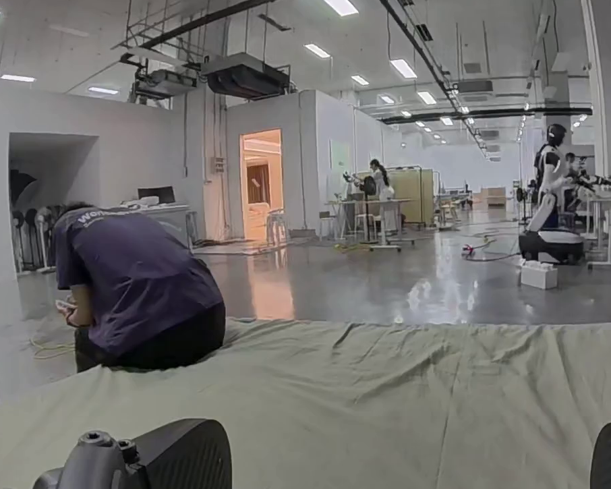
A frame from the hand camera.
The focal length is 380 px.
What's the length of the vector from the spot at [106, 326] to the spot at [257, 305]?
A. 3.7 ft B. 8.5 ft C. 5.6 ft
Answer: B. 8.5 ft
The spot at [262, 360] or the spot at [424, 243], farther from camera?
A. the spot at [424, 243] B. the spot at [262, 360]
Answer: A. the spot at [424, 243]
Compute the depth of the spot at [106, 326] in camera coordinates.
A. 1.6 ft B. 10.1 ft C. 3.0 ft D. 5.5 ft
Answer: C. 3.0 ft
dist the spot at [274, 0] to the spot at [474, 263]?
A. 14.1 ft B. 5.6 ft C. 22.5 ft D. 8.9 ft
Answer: A. 14.1 ft
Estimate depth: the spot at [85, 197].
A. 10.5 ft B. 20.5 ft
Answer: B. 20.5 ft
